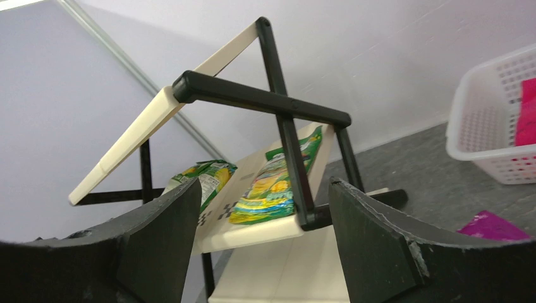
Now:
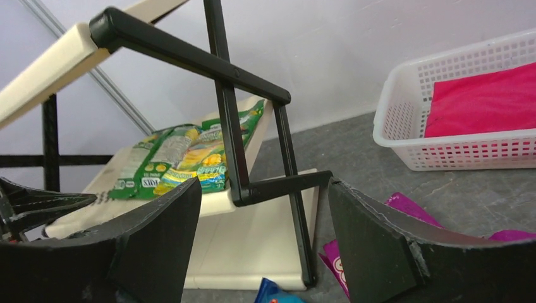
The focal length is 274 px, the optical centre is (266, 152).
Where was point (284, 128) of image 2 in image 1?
[347, 149]
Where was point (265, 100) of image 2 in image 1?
[323, 126]
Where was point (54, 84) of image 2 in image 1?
[149, 134]
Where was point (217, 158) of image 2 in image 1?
[283, 184]
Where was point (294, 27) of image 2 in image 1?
[350, 49]
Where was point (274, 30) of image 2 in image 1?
[329, 55]
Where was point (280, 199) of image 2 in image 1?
hidden
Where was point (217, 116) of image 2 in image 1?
[279, 146]
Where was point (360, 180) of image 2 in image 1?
[439, 198]
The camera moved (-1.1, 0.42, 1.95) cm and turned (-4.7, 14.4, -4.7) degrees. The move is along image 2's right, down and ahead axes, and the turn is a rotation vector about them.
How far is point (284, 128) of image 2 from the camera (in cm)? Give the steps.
Match in image 1: (347, 149)
Lens distortion: small
Without the rotation = (347, 149) rotated by (4.7, -14.4, 4.7) degrees = (277, 131)
Shift in x = 277 - 284 = -7 px, too small to triangulate
Depth by eye ≈ 44.9 cm
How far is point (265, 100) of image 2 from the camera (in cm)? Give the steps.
Match in image 1: (323, 126)
Lens distortion: small
Without the rotation = (323, 126) rotated by (4.7, -14.4, 4.7) degrees = (256, 106)
Shift in x = 256 - 265 = -9 px, too small to triangulate
Depth by eye ≈ 41.9 cm
